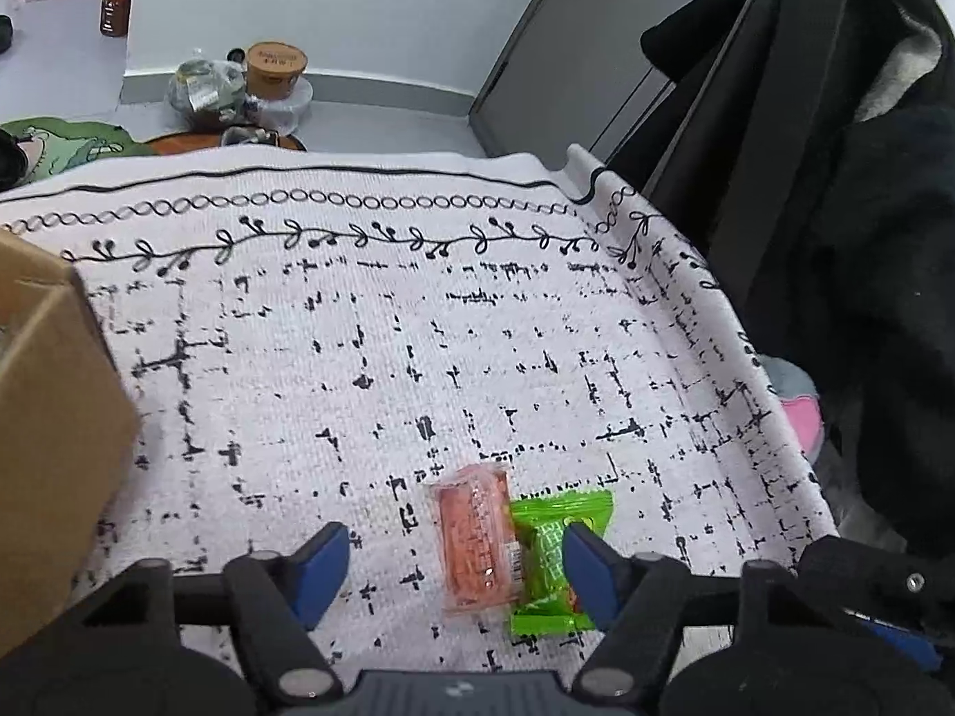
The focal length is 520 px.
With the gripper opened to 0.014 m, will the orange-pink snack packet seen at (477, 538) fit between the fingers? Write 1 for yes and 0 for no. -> 0
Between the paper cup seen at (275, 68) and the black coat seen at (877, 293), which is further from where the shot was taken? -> The paper cup
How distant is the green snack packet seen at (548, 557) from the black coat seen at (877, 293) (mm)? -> 246 mm
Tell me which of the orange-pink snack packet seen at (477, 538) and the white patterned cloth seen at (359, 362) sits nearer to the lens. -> The orange-pink snack packet
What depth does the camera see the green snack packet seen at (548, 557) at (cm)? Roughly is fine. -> 19 cm
